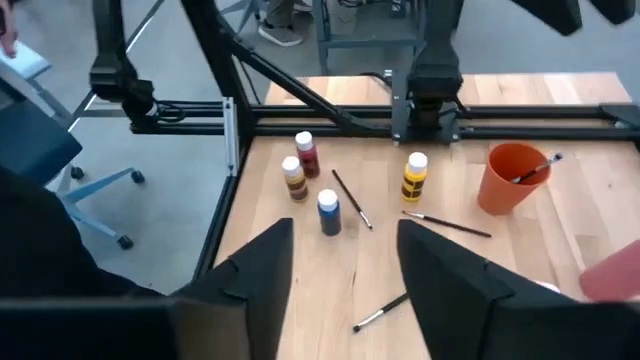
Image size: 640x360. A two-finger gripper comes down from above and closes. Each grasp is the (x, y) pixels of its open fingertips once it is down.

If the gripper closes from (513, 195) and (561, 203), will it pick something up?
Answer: No

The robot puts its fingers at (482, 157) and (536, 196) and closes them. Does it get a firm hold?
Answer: Yes

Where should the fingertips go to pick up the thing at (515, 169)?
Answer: [[483, 157], [545, 186]]

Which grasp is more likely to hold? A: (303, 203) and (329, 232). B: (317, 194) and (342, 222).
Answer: B

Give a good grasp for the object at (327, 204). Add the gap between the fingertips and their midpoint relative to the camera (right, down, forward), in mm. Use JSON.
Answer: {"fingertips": [[312, 212], [346, 206]], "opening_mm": 53, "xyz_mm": [16, 48, 494]}

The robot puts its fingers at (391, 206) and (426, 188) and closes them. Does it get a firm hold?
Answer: No

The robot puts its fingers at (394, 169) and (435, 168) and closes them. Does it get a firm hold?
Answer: Yes

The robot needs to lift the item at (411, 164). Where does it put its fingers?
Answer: [[398, 169], [432, 176]]

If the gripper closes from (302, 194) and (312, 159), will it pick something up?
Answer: No

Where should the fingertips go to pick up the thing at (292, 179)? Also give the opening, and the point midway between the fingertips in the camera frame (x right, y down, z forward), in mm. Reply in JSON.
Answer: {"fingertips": [[279, 179], [309, 170]], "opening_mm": 51, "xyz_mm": [-40, -4, 540]}

